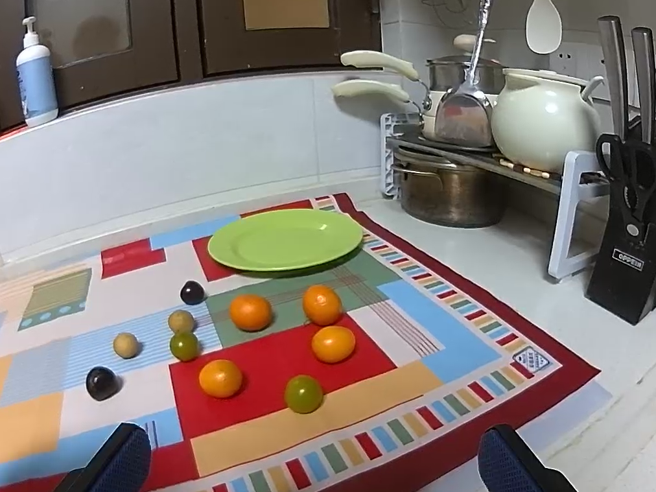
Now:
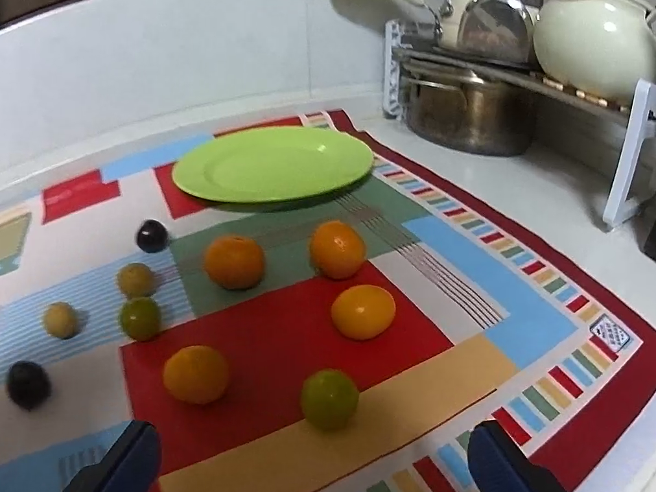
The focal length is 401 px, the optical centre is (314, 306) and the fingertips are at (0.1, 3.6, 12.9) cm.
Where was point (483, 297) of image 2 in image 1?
[427, 336]
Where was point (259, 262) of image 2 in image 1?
[267, 312]
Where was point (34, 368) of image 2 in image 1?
[108, 373]
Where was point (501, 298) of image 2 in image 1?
[441, 337]
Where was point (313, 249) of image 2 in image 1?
[305, 304]
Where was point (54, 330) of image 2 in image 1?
[120, 352]
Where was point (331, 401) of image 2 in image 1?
[301, 395]
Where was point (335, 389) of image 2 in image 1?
[305, 388]
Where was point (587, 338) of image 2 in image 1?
[508, 363]
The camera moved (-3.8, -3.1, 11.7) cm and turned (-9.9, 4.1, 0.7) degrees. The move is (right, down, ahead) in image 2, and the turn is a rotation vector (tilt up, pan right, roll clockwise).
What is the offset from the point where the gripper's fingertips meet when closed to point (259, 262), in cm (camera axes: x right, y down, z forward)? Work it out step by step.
Same point in image 1: (267, 312)
Lens distortion: small
Without the rotation = (267, 312) rotated by (9.9, -4.1, -0.7) degrees = (236, 243)
Disparity in x = 236 - 259 = -23 px
Pixels from centre = 236 - 314 = -78 px
Depth = (focal length × move right - pixels from centre × move ahead) / disparity = (401 × (-3.8) - (-78) × 11.7) / (-23) = (-1523.8 - (-912.6)) / (-23) = -611.2 / (-23) = 26.6 cm
Right of the camera = (x - centre x) × depth / focal length = (259 - 314) × 26.6 / 401 = -3.6 cm
Down from the camera = (y - centre y) × depth / focal length = (262 - 306) × 26.6 / 401 = -2.9 cm
From the fingertips = (right, down, depth) - fingertips = (-3.6, -2.9, 26.6) - (0.1, 3.6, 12.9) = (-3.7, -6.5, 13.7) cm
Between the fingers? no
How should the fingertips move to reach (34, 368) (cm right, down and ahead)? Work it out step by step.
Same point in image 1: (108, 373)
Lens distortion: large, but it mostly cancels out here
Without the rotation = (108, 373) rotated by (9.9, -4.1, -0.7) degrees = (74, 307)
Disparity in y = 307 - 368 = -61 px
Pixels from centre = 307 - 306 = 1 px
Depth = (focal length × move down - pixels from centre × move ahead) / disparity = (401 × (-3.1) - 1 × 11.7) / (-61) = (-1243.1 - 11.7) / (-61) = -1254.8 / (-61) = 20.6 cm
Right of the camera ≈ -17.7 cm
Down from the camera ≈ 3.9 cm
From the fingertips = (right, down, depth) - fingertips = (-17.7, 3.9, 20.6) - (0.1, 3.6, 12.9) = (-17.8, 0.3, 7.7) cm
Between the fingers? no
